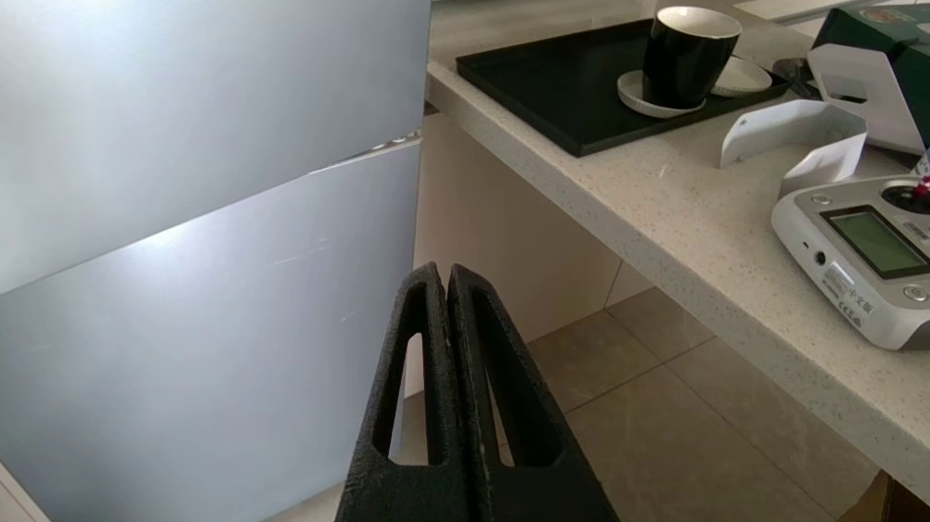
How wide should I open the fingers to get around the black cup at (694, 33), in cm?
I'd estimate 8.2 cm.

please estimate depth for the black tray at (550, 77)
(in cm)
Around 75.7 cm.

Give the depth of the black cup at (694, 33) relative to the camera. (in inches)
The black cup at (694, 33) sits about 26.2 in away.

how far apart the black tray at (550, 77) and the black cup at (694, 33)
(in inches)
approx 6.5 in

